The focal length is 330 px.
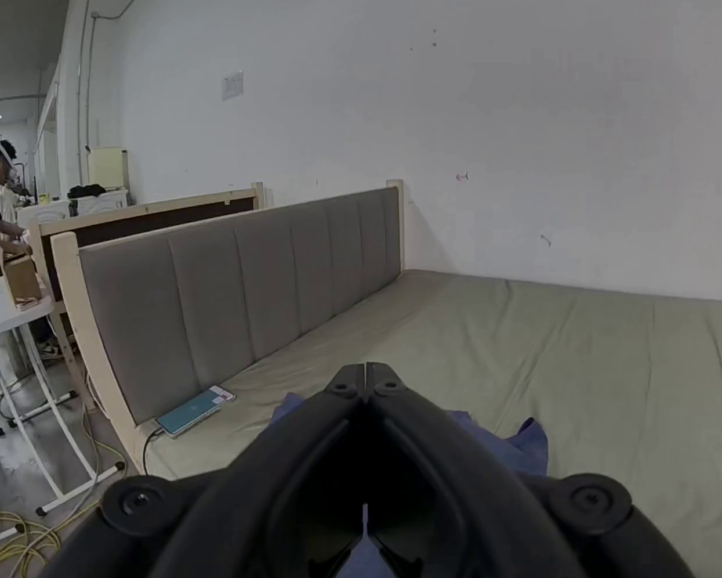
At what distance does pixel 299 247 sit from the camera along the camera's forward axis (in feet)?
2.747

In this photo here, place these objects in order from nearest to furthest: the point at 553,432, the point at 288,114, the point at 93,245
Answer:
the point at 93,245 < the point at 553,432 < the point at 288,114

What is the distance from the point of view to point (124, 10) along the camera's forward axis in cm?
226.3

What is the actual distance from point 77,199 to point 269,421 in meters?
3.203

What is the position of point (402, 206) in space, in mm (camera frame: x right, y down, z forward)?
(170, -336, 1312)

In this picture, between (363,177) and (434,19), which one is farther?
(363,177)

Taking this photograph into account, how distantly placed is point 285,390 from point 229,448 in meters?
0.189

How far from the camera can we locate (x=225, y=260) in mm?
653

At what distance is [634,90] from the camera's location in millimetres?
708

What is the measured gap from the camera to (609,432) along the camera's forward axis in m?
0.449

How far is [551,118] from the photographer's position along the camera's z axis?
911mm

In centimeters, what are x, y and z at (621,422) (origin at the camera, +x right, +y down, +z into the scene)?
(47.1, 27.0, 46.1)

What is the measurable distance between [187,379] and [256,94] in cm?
160.3

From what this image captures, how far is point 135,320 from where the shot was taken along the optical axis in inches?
19.87

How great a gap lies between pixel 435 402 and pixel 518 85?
1.065 m

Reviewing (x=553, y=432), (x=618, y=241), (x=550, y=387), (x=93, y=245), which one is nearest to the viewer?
(x=93, y=245)

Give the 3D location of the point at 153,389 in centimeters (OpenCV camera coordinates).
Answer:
(-40.0, 21.1, 55.3)

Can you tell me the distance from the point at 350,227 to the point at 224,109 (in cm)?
143.9

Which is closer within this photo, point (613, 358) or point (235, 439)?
point (235, 439)

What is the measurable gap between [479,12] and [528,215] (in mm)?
800

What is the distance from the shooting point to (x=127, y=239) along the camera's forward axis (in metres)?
0.482

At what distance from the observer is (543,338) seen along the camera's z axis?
2.569ft

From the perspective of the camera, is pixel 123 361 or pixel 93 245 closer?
pixel 93 245
